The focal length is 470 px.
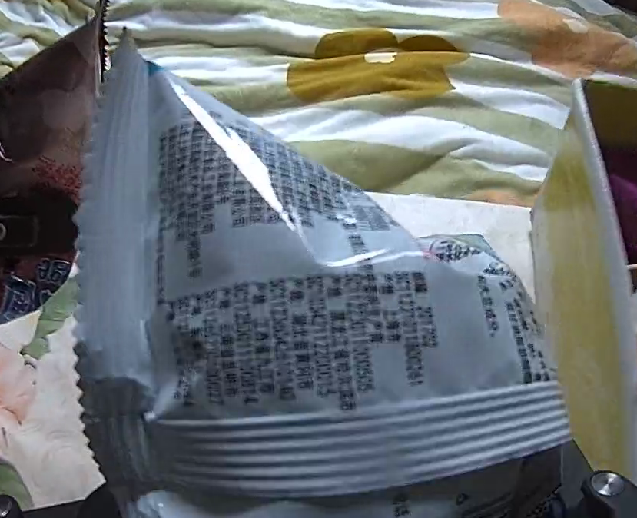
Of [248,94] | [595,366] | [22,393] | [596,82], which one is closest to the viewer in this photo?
[595,366]

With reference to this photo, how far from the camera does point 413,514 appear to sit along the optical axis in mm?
59

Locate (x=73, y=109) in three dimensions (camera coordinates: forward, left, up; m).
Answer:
(0.117, 0.071, 0.043)

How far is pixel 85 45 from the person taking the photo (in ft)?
0.369

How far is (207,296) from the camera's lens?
66 millimetres

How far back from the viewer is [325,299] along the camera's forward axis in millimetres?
65

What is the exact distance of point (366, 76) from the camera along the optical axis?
672 millimetres

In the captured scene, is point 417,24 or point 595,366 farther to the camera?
point 417,24

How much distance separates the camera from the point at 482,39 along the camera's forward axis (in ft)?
2.390

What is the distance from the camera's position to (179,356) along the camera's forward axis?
6.4cm

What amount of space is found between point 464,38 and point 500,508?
817 mm

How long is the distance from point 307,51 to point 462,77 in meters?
0.262

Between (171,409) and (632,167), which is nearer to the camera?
(171,409)

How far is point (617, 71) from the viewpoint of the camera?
701 mm

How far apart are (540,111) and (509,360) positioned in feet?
2.303

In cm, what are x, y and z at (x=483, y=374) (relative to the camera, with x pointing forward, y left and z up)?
(6.5, -2.4, -1.7)

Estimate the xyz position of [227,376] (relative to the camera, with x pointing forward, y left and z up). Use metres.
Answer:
(0.061, 0.012, -0.016)

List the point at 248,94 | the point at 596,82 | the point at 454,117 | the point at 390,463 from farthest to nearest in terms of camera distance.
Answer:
the point at 248,94
the point at 454,117
the point at 596,82
the point at 390,463

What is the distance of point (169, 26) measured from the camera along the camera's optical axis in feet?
2.630

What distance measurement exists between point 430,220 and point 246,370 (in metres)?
0.277

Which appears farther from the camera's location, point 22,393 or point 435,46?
point 435,46

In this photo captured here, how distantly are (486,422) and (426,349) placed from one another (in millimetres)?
15

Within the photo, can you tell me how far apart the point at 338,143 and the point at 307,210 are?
1.779 ft
